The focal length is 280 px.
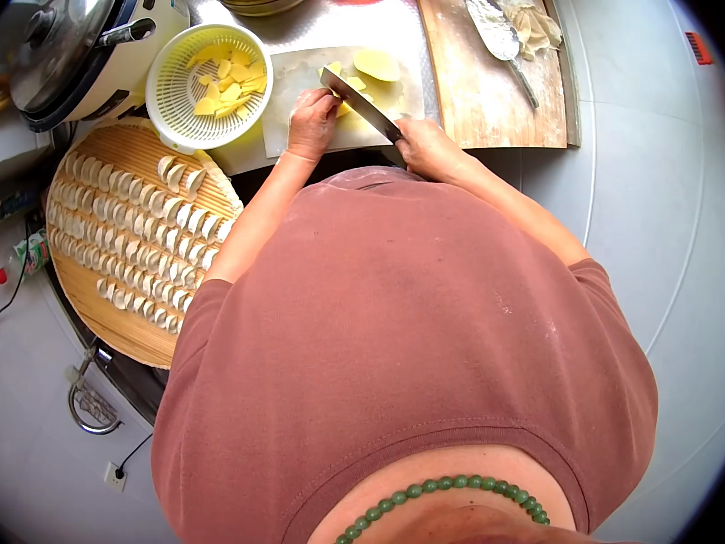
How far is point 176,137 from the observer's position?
335mm

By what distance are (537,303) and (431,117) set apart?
1.400 feet

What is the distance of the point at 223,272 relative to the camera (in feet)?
0.973

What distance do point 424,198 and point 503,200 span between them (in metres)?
0.136

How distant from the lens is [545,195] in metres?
0.649

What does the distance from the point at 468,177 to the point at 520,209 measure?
0.077 m

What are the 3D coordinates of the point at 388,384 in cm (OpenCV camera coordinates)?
(1.5, 6.1, 14.2)

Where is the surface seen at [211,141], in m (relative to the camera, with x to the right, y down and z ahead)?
(-0.239, -0.212, 0.366)

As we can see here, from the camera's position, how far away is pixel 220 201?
436 millimetres

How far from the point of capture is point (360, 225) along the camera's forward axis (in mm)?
214

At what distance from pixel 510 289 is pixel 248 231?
293mm

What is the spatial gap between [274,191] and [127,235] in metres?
0.378

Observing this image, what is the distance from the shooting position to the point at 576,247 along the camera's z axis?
0.898 ft

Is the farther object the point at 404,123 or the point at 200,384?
the point at 404,123

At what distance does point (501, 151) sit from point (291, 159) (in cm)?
73.6

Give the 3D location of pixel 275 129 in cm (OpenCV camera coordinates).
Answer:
(-14.8, -24.9, 42.5)

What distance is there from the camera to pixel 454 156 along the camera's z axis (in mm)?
302

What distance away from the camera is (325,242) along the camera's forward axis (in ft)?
0.675

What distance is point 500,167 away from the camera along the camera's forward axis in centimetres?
81.4
